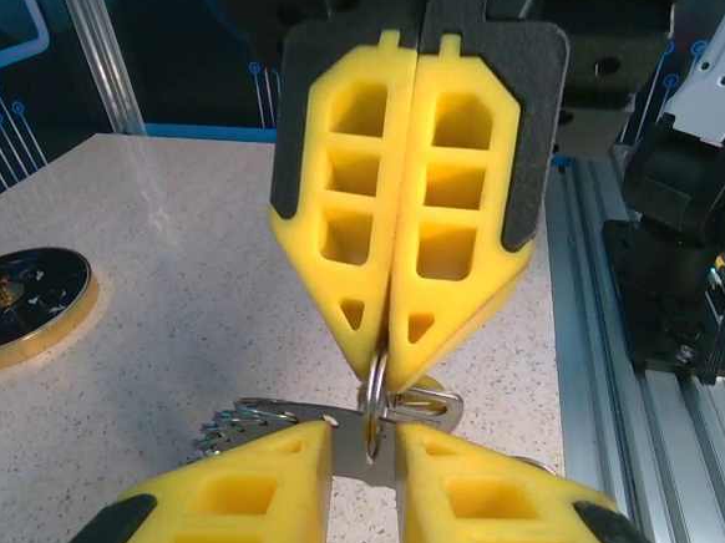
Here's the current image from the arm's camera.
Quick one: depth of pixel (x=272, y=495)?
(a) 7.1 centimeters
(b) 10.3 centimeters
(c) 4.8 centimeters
(a) 7.1 centimeters
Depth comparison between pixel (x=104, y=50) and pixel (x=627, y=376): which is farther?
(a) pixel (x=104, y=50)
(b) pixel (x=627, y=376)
(a) pixel (x=104, y=50)
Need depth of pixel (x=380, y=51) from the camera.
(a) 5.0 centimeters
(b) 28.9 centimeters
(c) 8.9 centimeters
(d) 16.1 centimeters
(c) 8.9 centimeters
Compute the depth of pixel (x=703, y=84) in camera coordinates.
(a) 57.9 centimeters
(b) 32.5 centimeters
(b) 32.5 centimeters
